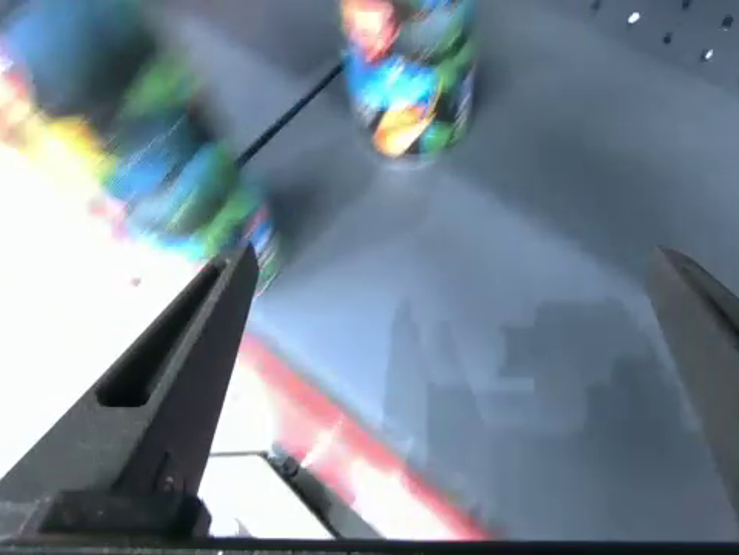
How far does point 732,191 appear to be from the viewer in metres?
0.269

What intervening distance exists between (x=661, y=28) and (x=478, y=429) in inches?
10.50

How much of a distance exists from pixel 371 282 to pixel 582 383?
0.377 ft

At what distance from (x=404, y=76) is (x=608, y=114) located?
0.142 metres

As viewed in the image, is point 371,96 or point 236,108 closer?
point 371,96

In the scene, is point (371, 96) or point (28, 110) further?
point (371, 96)

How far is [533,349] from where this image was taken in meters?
0.244

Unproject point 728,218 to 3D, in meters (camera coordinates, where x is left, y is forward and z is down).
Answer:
(-0.196, 0.262, -0.032)

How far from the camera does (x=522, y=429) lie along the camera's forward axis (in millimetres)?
229

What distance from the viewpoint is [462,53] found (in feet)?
0.762

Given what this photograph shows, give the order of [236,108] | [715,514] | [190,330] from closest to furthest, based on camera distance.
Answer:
[190,330] → [715,514] → [236,108]

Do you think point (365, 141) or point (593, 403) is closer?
point (593, 403)

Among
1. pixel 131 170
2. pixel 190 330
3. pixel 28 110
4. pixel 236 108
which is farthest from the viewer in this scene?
pixel 236 108

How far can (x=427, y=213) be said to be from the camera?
0.281 m

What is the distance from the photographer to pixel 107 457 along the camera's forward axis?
7.2cm

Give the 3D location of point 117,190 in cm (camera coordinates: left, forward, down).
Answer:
(7.9, 17.0, -2.8)

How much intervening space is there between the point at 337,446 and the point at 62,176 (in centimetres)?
15.4

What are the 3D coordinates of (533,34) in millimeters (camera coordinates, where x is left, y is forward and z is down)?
(-108, 327, -159)

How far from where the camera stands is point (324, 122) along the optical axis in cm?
31.5

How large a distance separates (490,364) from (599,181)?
125mm

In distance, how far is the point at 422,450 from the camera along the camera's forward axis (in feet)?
0.753

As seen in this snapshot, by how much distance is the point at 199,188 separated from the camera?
0.187 metres

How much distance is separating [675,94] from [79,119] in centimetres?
31.7
